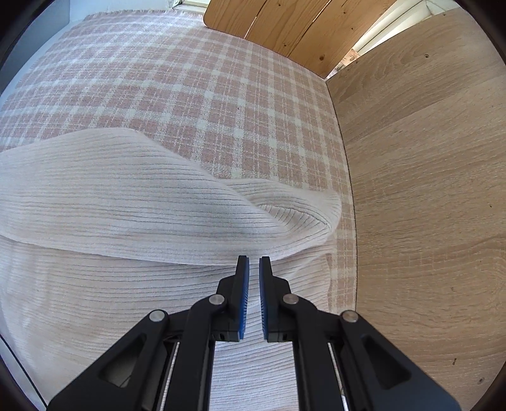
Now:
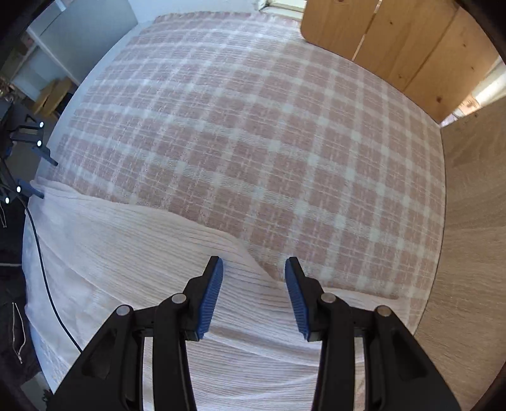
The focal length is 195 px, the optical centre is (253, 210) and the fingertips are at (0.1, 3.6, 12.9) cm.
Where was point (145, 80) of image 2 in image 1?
[74, 60]
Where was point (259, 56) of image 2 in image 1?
[167, 37]
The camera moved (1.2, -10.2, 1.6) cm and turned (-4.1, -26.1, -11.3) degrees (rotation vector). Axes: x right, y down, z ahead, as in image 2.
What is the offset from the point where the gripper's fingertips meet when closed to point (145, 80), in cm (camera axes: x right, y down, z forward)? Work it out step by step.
Match in image 1: (74, 60)
Lens distortion: too large to triangulate
Depth by eye ≈ 16.2 cm
Right of the camera ≈ -12.5 cm
Down from the camera ≈ -15.1 cm
Offset = (right, down, depth) − fingertips = (-12.5, -15.1, 16.2) − (0.1, 3.6, 12.9) = (-12.6, -18.7, 3.3) cm
Between the fingers? no
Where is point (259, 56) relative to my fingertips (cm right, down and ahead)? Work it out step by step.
Match in image 1: (167, 37)
Lens distortion: too large to triangulate
Depth by eye ≈ 16.7 cm
Right of the camera ≈ 0.6 cm
Down from the camera ≈ -17.3 cm
Offset = (right, down, depth) − fingertips = (0.6, -17.3, 16.7) − (0.1, 3.6, 12.9) = (0.5, -20.9, 3.8) cm
Between the fingers? no
